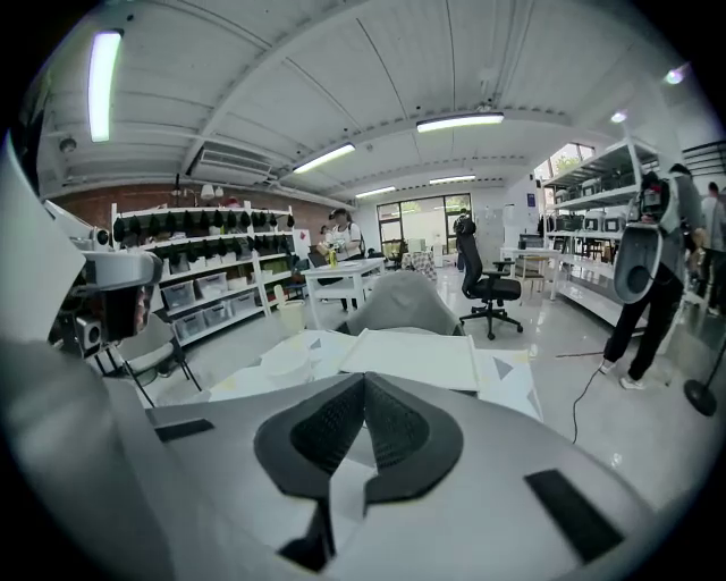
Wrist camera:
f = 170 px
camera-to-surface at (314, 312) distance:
1.65 m
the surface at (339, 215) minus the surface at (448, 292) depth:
-0.81 m
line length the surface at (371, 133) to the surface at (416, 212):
3.05 m
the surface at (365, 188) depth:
4.66 m
